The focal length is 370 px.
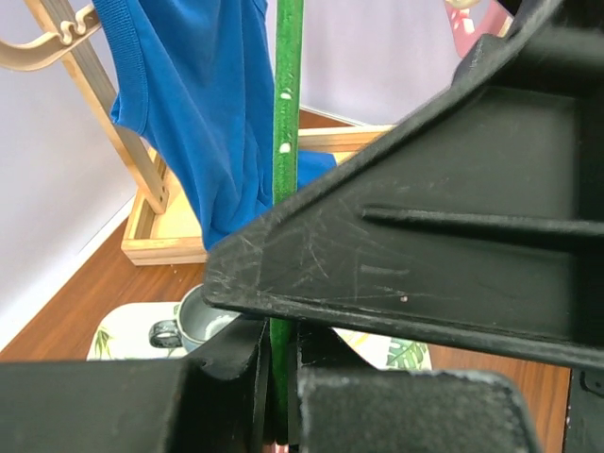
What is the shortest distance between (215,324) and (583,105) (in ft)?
1.548

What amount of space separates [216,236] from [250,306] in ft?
1.465

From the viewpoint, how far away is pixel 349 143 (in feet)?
2.238

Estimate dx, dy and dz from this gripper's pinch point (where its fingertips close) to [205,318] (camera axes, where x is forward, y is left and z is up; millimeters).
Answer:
(328, 125, -91)

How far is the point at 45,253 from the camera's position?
567mm

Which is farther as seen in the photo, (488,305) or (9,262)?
(9,262)

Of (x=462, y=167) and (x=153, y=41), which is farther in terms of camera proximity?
(x=153, y=41)

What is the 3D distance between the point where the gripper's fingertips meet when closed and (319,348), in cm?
6.8

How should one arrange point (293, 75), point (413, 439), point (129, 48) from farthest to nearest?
point (129, 48), point (293, 75), point (413, 439)

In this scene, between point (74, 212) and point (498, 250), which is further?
point (74, 212)

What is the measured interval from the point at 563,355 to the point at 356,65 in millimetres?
734

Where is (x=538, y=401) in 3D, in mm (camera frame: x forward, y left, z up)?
(453, -287, -214)

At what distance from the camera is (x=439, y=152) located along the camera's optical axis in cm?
7.6

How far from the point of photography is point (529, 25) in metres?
0.071

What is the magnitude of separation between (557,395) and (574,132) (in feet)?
1.684

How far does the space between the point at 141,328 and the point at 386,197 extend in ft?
1.735

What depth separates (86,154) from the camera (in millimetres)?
578

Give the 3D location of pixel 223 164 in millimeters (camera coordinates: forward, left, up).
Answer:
(430, 99, 76)

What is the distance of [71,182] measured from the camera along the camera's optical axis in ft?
1.868

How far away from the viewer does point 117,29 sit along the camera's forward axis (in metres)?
0.285

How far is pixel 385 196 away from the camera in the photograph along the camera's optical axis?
0.075m

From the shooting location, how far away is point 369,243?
7.3 centimetres

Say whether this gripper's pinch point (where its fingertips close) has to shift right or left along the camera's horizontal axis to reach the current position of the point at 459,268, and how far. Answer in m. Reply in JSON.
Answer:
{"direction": "right", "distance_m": 0.038}

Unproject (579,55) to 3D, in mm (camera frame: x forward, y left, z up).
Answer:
(71, -53, 34)

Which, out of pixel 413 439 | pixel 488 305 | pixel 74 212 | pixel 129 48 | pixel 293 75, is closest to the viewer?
pixel 413 439

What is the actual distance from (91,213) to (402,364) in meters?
0.550

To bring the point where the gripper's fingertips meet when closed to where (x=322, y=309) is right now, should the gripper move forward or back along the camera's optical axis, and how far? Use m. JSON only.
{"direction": "back", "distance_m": 0.077}
